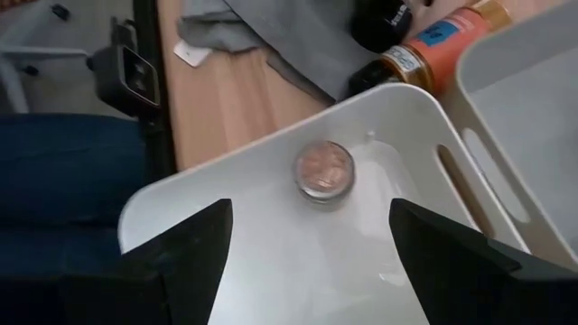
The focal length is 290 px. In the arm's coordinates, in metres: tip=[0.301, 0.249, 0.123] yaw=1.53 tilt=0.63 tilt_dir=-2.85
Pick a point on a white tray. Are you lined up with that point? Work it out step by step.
White tray: at (313, 273)
Spot straight below the gripper: (336, 221)
Error right in the image ≈ -0.018 m
Error up in the image ≈ -0.039 m
Image right, in the arm's axes = (cos(yaw), sin(yaw)) = (cos(1.53), sin(1.53)) = (0.041, 0.999)
Image up, in the arm's axes = (-sin(yaw), cos(yaw)) = (-0.999, 0.041)
Move = error right * image right + error up * image up = -0.018 * (0.041, 0.999) + (-0.039) * (-0.999, 0.041) = (0.038, -0.020) m
Goal = tip + move = (0.301, 0.249) + (0.038, -0.020) = (0.339, 0.229) m
Distance to move = sqrt(0.038^2 + (-0.020)^2) = 0.043 m
Lined up (within 0.02 m)? 0.043 >= 0.02, so no
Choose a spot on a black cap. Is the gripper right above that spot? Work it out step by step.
Black cap: at (380, 25)
Spot straight below the gripper: (336, 221)
Error right in the image ≈ 0.041 m
Error up in the image ≈ 0.151 m
Image right, in the arm's axes = (cos(yaw), sin(yaw)) = (cos(1.53), sin(1.53)) = (0.041, 0.999)
Image up, in the arm's axes = (-sin(yaw), cos(yaw)) = (-0.999, 0.041)
Move = error right * image right + error up * image up = 0.041 * (0.041, 0.999) + 0.151 * (-0.999, 0.041) = (-0.149, 0.047) m
Goal = tip + move = (0.301, 0.249) + (-0.149, 0.047) = (0.152, 0.296) m
Distance to move = sqrt((-0.149)^2 + 0.047^2) = 0.156 m
Lined up (within 0.02 m)? 0.156 >= 0.02, so no
